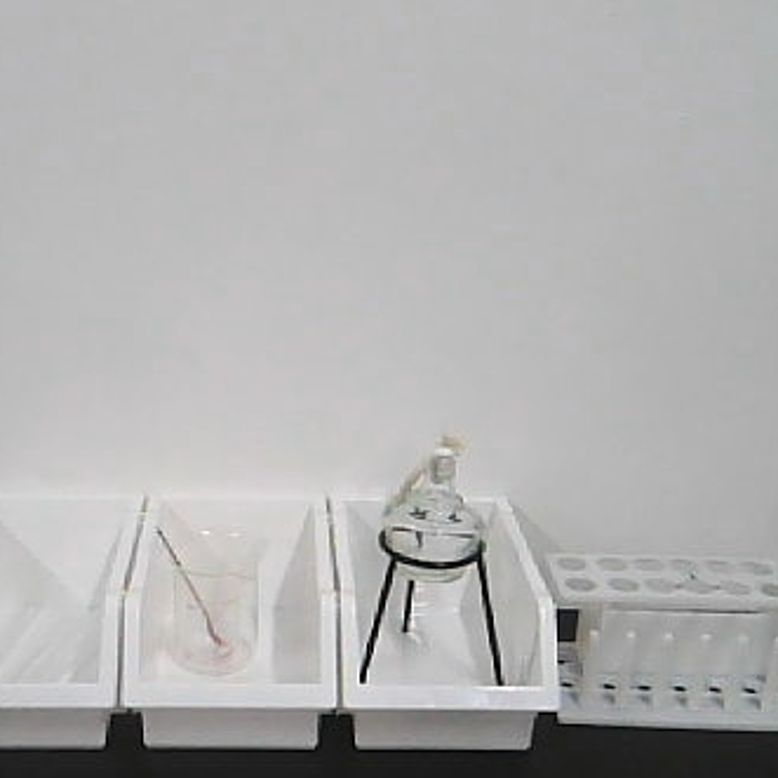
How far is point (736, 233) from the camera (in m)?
0.920
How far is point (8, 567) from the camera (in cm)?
102.2
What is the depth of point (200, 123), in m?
0.880
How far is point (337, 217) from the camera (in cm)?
90.9
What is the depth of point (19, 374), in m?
0.961
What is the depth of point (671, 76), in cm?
86.9
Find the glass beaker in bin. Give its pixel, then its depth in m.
(215, 565), 1.015 m
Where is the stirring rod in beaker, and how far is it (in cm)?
(205, 612), 98.8 cm
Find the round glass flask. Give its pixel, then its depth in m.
(436, 532), 0.906 m
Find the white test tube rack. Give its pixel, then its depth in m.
(675, 640), 0.925 m
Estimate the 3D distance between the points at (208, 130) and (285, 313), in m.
0.154
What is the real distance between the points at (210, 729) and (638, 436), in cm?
44.4
